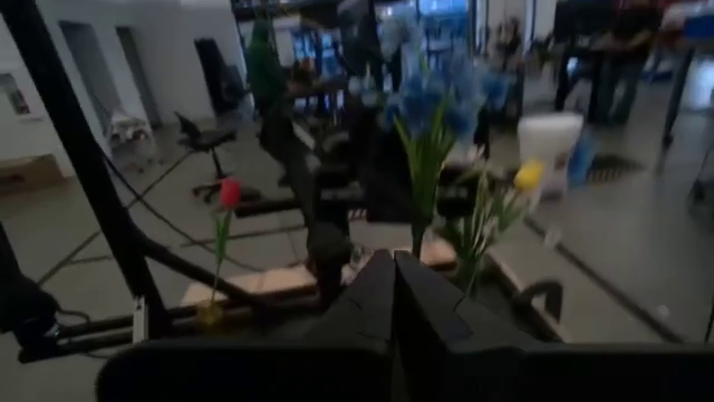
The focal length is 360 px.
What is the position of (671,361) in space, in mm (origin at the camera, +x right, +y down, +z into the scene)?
(29, 15, 34)

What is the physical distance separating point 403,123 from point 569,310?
1.847 metres

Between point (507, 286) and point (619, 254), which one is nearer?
point (507, 286)

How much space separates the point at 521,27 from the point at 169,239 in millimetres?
5016

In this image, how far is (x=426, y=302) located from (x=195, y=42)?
5901mm

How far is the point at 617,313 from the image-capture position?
173.9 cm

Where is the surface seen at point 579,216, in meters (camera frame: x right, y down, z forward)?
(1.589, 0.108, 2.583)

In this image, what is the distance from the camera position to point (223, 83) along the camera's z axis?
524.3cm

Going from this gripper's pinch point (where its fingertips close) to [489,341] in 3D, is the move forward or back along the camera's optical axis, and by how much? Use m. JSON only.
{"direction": "back", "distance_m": 0.052}

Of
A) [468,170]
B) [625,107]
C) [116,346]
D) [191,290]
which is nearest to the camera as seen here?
[468,170]

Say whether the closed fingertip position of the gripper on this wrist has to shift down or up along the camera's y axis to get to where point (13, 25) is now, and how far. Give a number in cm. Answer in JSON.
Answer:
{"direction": "up", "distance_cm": 26.7}

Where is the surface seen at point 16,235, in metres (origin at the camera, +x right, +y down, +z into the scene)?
(-3.161, 0.312, 3.275)

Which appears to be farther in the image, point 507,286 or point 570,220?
point 570,220

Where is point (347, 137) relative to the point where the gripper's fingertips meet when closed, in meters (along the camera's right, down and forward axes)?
(-0.026, -0.097, 0.339)

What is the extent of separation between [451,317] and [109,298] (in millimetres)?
2794

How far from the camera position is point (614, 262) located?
2.077 m

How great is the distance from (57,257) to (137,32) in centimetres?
349.8

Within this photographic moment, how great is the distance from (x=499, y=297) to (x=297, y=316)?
42.0 centimetres

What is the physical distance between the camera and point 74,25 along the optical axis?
15.317 feet

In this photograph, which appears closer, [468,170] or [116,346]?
[468,170]

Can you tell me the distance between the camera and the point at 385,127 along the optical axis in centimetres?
40.7

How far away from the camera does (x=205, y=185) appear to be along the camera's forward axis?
3.705 meters

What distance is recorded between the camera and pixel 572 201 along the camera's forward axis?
2.777 meters

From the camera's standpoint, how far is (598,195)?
9.244 ft

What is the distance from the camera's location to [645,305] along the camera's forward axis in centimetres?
176.1

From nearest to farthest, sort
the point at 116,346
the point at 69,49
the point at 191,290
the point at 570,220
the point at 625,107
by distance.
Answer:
the point at 116,346 < the point at 191,290 < the point at 570,220 < the point at 625,107 < the point at 69,49

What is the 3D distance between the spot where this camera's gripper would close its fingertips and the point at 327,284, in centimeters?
67.9
